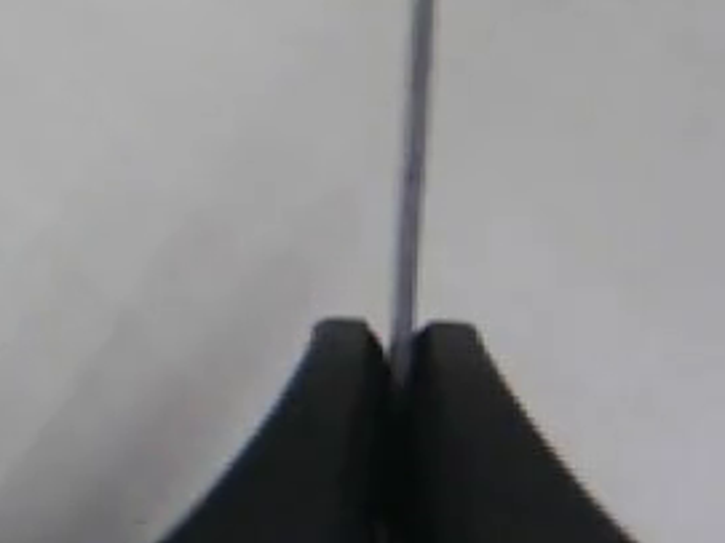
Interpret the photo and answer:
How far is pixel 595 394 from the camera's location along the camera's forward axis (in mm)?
367

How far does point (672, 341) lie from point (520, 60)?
94 millimetres

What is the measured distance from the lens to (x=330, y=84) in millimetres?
424

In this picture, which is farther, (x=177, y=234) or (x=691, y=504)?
(x=177, y=234)

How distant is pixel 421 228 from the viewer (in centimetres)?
40.0

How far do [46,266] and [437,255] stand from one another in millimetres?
154

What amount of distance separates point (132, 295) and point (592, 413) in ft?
0.55

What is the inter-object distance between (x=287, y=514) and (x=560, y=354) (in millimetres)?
293

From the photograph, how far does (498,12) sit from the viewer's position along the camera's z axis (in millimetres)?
397

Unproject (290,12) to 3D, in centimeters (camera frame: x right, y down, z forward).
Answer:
(-2.4, -8.7, 43.6)

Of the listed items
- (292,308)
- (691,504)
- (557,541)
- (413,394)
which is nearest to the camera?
(557,541)

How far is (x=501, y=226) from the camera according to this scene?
1.270 ft

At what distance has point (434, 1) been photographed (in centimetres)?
40.8

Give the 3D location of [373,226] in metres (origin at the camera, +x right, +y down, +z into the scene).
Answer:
(0.003, -0.014, 0.408)

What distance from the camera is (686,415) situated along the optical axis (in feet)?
1.16

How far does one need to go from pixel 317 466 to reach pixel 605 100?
29.9 centimetres

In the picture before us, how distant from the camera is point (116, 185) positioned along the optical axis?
0.46m

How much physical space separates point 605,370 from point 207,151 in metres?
0.16

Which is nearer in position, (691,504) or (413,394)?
(413,394)

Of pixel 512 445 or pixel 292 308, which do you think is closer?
pixel 512 445

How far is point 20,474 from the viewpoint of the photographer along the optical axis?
0.46 m

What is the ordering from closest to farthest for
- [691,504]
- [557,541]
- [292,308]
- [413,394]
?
[557,541]
[413,394]
[691,504]
[292,308]

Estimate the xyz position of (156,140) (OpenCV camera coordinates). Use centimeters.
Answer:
(-7.2, -4.5, 45.5)
